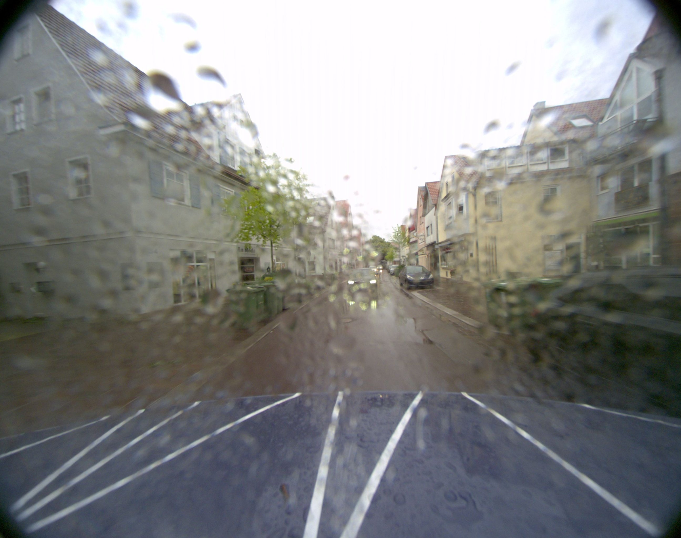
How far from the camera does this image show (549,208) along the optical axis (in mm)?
14444

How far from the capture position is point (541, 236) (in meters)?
14.5

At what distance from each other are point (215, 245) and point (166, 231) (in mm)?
2404

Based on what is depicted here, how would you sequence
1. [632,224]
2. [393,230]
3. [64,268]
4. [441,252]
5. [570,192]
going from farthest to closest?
[393,230] → [441,252] → [570,192] → [632,224] → [64,268]

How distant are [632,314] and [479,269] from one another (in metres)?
14.2

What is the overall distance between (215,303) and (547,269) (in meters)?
18.6

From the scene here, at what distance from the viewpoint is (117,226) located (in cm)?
774

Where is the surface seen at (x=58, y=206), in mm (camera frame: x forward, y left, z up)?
(8426, 9991, 2298)

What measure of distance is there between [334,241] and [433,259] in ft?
44.6

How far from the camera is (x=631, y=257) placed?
1302 centimetres

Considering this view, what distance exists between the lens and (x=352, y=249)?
163 ft

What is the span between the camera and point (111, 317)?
8.10m

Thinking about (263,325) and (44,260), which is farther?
(44,260)

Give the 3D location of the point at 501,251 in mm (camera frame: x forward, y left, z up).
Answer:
(14952, -9957, 1261)

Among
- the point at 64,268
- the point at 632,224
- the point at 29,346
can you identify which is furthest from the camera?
the point at 632,224

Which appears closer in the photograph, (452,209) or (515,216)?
(515,216)

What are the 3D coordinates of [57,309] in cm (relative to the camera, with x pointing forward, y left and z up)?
(880, 1048, -140)

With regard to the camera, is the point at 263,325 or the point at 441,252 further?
the point at 441,252

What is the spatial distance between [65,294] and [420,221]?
38.3 meters

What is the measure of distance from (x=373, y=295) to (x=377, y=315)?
6.58 meters

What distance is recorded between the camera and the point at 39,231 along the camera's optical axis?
8.71 meters

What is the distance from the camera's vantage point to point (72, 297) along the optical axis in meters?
8.59

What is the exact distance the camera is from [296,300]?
1002 cm
